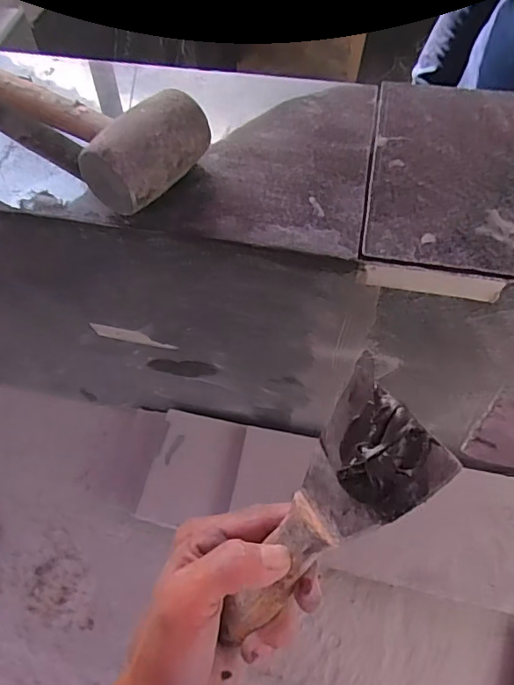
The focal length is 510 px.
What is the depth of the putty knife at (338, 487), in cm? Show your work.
Edge pixels: (219, 639), (449, 449)
Actual size across the line of sight ≈ 16.1 cm
Apparent size = √((449 - 219)² + (639 - 449)²) = 298 px
Distance from the camera = focal length × actual size / apparent size = 510 × 16.1 / 298 = 27.6 cm
